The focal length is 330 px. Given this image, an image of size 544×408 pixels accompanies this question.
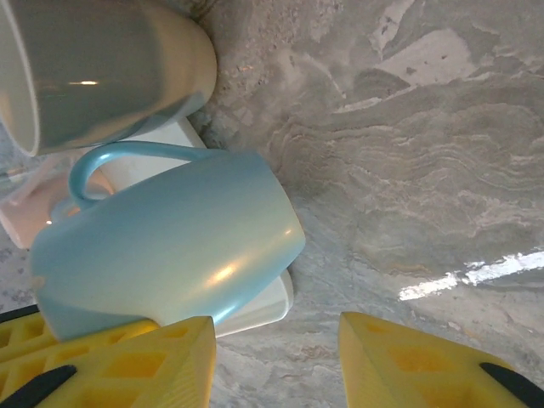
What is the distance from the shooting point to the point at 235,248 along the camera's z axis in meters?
0.139

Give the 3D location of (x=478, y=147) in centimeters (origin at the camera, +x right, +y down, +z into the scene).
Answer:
(8.2, -2.3, 13.0)

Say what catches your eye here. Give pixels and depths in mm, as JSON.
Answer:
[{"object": "cream mug", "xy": [102, 68], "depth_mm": 138}]

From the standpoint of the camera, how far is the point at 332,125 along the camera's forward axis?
16.9 centimetres

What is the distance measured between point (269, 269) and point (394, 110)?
90 mm

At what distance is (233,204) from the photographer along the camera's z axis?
0.465 feet

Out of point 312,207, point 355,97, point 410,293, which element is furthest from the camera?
point 312,207

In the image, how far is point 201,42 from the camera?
7.29 inches

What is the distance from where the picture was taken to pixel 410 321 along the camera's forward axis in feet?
0.612

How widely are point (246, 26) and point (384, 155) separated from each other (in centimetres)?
10.2

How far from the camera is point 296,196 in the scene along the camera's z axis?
0.206 m

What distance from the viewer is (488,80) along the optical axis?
120 millimetres

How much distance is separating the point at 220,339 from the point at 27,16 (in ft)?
1.075

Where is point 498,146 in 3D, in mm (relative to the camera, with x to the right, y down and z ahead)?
(86, -22, 126)

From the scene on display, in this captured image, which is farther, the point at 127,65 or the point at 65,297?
the point at 127,65

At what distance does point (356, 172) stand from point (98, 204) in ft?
0.410

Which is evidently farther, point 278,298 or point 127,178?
point 127,178

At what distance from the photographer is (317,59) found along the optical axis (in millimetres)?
160
